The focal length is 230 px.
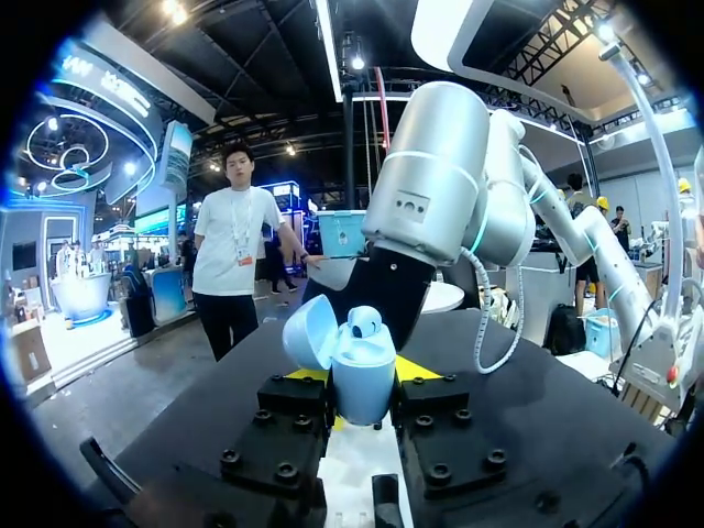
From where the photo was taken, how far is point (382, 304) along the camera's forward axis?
0.19 meters

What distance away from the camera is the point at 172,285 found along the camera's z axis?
238.7 centimetres

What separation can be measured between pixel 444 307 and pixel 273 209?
3.286 ft

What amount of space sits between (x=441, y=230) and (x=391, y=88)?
3.54m

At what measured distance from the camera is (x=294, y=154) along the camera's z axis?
5.48 metres

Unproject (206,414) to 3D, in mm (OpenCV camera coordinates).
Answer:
(-220, 204, 223)

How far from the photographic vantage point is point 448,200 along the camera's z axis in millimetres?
167

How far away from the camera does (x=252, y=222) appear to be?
3.609 feet

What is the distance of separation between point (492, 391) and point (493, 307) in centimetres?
121.5

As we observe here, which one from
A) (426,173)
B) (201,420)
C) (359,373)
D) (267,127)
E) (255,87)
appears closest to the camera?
(359,373)

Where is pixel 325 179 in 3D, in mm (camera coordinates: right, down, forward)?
(-1005, -2403, 5854)

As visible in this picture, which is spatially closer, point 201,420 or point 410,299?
point 410,299

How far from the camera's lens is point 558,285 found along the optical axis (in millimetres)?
1452

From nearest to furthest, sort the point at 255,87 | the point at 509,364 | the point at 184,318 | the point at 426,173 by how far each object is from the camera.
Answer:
the point at 426,173, the point at 509,364, the point at 184,318, the point at 255,87

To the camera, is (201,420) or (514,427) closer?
(514,427)

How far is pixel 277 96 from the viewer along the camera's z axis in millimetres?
4228

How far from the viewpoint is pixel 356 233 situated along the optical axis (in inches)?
59.43

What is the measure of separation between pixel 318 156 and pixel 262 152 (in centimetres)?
160.4

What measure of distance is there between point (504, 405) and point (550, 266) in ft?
6.08

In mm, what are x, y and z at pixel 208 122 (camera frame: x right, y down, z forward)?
(-2489, -2371, 2559)

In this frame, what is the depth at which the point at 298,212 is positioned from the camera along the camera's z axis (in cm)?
528.3

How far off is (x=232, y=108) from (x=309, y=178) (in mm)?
3153

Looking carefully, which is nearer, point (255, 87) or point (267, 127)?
point (255, 87)
